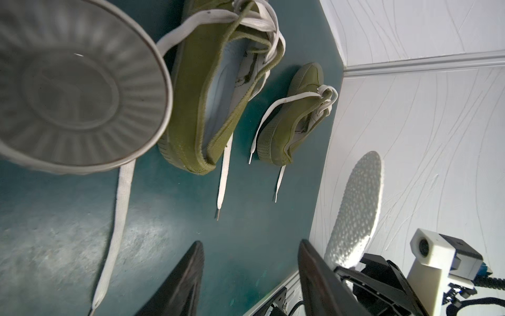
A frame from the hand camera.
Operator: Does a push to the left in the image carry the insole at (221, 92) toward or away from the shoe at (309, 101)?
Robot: away from
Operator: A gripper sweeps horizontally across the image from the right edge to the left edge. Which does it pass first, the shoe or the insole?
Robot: the shoe
